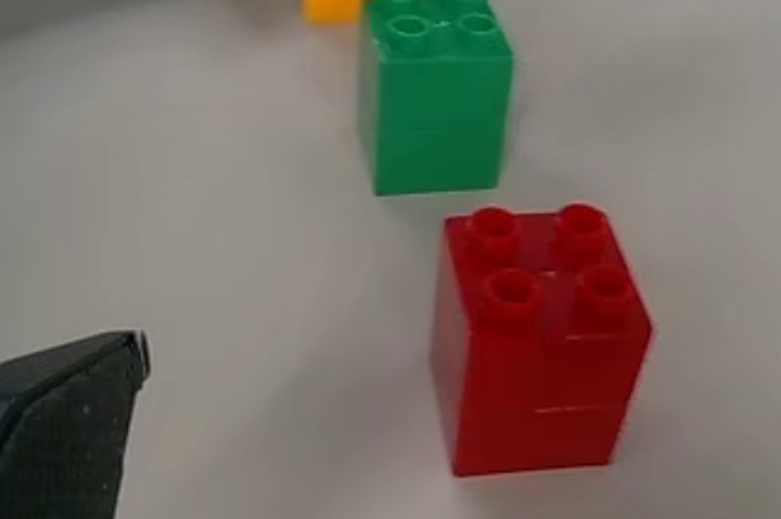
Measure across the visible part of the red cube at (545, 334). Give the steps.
Physical span ~ 4.7 cm
Edges: (539, 214), (553, 468)
Span in the image = sqrt((553 - 539)**2 + (468 - 214)**2) = 254 px
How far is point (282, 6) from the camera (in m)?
0.290
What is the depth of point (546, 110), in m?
0.268
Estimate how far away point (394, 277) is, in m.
0.215
